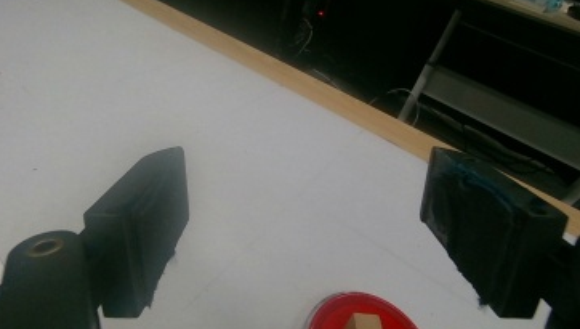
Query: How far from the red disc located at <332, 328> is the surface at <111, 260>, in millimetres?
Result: Roughly 171 mm.
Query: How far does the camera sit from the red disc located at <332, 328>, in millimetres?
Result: It's 205 mm away.
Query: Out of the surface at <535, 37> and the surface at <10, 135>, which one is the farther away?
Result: It would be the surface at <535, 37>.
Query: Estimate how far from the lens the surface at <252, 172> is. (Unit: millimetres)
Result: Around 313 mm.
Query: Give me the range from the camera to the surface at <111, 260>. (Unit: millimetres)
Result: 64 mm, roughly.
